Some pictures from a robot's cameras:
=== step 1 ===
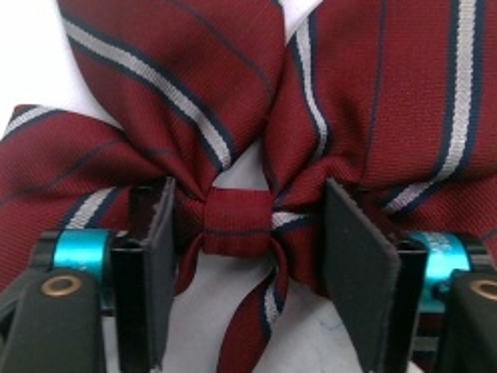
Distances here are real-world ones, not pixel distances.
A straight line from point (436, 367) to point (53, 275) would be 6.4 centimeters long.
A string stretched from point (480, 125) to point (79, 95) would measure 9.8 centimeters.
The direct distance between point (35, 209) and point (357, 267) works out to 6.7 centimeters.
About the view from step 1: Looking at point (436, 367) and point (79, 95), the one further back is point (79, 95).
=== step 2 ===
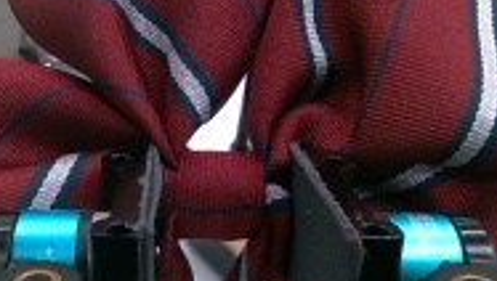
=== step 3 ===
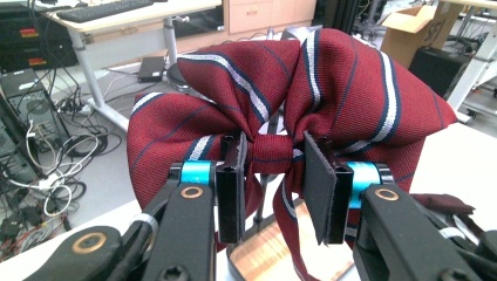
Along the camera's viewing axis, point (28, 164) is 114.4 centimeters out.
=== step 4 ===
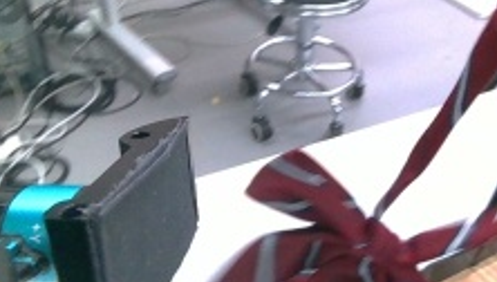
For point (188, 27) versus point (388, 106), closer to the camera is point (388, 106).
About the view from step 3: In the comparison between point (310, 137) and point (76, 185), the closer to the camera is point (310, 137).
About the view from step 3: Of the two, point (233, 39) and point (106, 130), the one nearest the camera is point (106, 130).
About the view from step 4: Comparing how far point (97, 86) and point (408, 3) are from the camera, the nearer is point (97, 86).
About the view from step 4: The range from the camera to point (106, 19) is 169.0 centimeters.
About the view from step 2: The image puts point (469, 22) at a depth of 9.5 centimeters.
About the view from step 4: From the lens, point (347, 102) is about 150.8 centimeters away.
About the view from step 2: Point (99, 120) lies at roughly 9.7 centimeters from the camera.
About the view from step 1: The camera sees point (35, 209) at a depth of 9.0 centimeters.
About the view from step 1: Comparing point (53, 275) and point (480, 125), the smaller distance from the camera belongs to point (53, 275).
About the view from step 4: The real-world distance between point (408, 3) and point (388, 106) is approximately 82.7 centimeters.
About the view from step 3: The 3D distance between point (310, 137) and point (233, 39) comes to 299.6 centimeters.
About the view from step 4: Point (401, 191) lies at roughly 19.4 centimeters from the camera.
